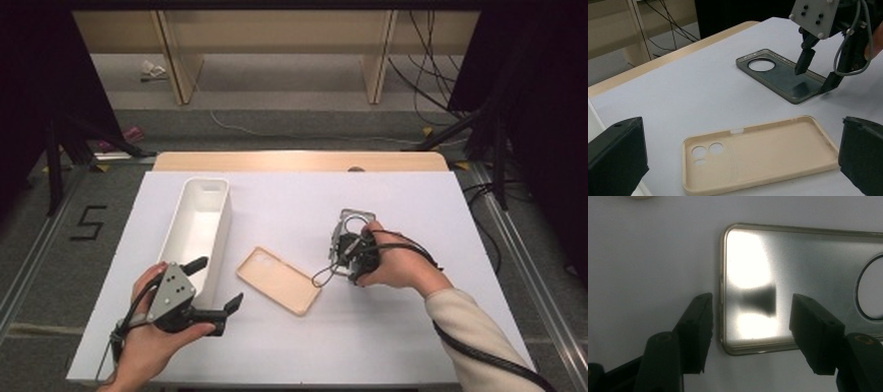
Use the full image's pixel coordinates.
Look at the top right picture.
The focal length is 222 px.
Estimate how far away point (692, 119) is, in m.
0.320
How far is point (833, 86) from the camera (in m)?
0.310
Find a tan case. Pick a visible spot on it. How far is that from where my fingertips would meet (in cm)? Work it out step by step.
Where the fingertips would meet: pixel (743, 125), depth ≈ 11.4 cm
Tan case: pixel (759, 153), depth ≈ 25.7 cm
Ahead = object depth - fingertip depth = 25.7 - 11.4 = 14.3 cm
Right of the fingertips ≈ 3.0 cm
Down from the fingertips ≈ 4.1 cm
Total distance = sqrt(ahead^2 + right^2 + down^2) = sqrt(14.3^2 + 3.0^2 + 4.1^2) = 15.2 cm
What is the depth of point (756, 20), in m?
1.408
